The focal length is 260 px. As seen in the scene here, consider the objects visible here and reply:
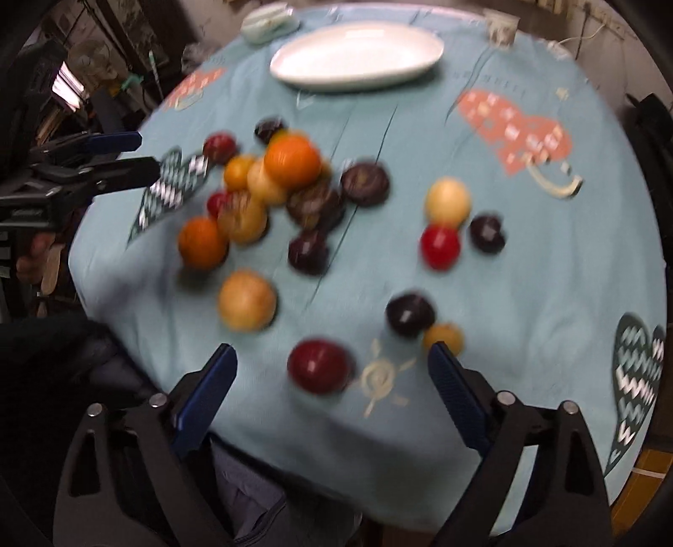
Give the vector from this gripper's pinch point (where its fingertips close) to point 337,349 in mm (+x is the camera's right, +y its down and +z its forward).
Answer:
(1, 8, 22)

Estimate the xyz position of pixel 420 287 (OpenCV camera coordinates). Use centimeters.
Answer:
(6.2, 0.9, 17.8)

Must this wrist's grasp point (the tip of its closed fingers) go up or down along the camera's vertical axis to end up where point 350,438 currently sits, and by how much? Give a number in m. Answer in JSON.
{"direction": "down", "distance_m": 0.074}

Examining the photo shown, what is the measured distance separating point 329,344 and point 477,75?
40.0 centimetres

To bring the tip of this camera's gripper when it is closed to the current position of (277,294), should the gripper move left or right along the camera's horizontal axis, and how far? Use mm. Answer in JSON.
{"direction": "left", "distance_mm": 43}

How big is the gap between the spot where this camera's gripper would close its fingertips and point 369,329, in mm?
51

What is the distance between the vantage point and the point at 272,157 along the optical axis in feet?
0.57

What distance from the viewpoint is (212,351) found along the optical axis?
7.36 inches

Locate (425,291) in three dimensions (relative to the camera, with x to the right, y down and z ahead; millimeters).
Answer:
(66, 12, 176)

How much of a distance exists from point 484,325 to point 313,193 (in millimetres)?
159

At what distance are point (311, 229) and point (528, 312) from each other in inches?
6.98

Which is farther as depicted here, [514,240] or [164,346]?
[164,346]

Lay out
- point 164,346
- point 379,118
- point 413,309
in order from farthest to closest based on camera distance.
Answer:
point 379,118, point 164,346, point 413,309

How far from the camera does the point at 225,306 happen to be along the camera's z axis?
6.74 inches

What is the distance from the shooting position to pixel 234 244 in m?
0.22

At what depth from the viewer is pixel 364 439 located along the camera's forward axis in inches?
5.83

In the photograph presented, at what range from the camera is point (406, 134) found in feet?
0.73

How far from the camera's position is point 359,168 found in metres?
0.20

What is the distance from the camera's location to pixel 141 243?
247 millimetres

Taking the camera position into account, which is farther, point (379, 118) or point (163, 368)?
point (379, 118)

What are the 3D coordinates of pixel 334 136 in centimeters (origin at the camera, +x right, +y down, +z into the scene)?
(0.1, -14.2, 23.9)

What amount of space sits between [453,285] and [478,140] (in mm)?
160

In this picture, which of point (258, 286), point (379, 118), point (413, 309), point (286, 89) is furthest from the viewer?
point (286, 89)

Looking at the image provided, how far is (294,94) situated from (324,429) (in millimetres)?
372

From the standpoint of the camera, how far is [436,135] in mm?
218

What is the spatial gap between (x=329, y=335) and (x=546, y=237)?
20.1 cm

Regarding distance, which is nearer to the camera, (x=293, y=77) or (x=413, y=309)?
(x=413, y=309)
